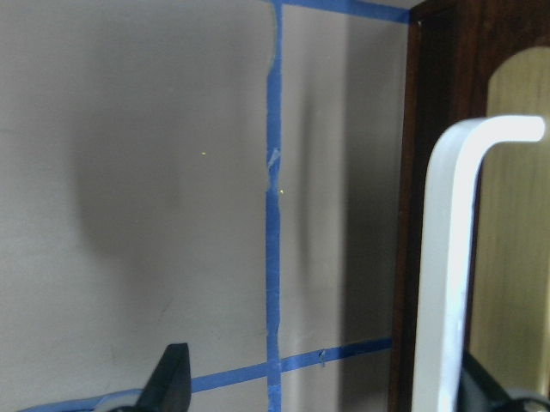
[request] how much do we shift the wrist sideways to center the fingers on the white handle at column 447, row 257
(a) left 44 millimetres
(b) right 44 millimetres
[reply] b
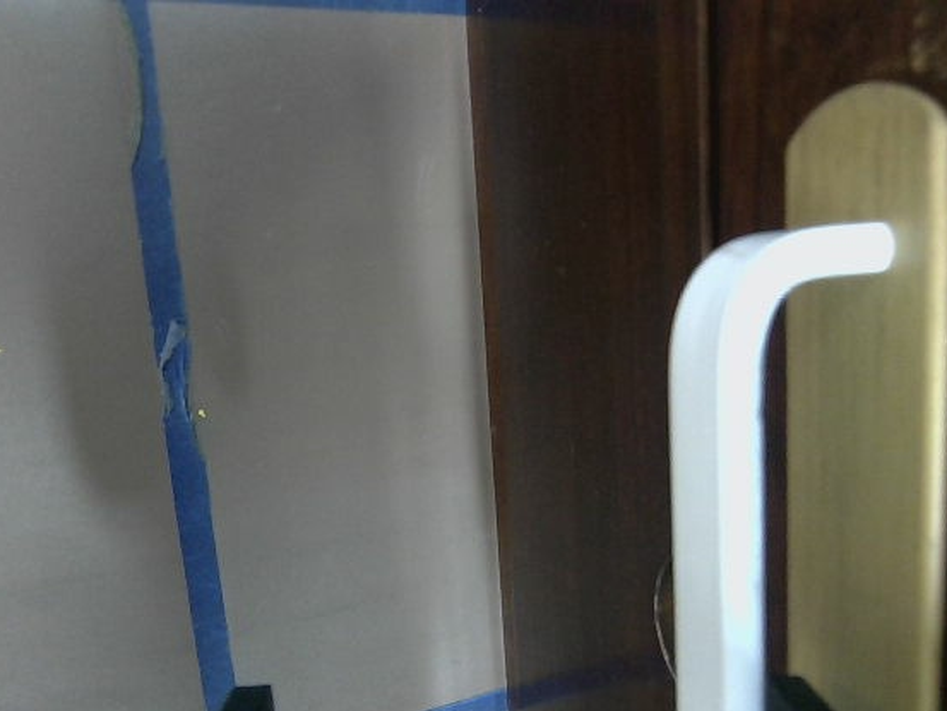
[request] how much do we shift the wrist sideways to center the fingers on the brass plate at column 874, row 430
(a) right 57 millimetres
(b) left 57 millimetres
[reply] a
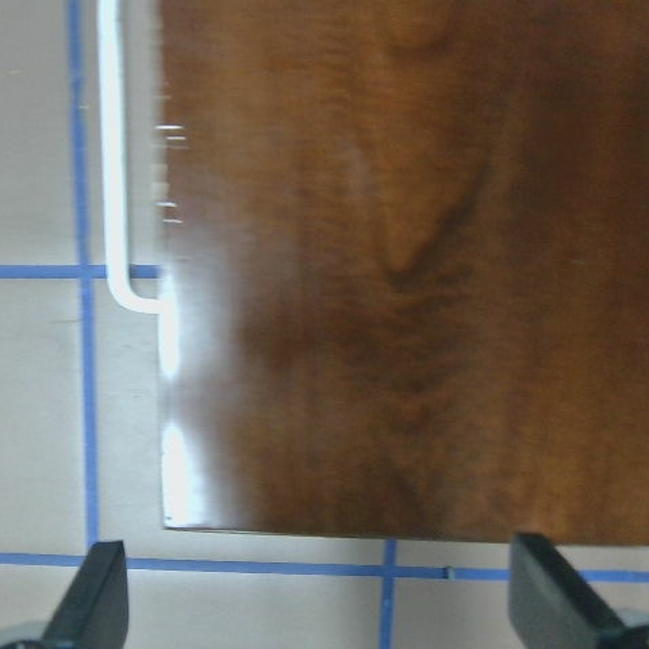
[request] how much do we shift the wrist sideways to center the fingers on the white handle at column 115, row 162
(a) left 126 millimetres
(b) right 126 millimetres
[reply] a
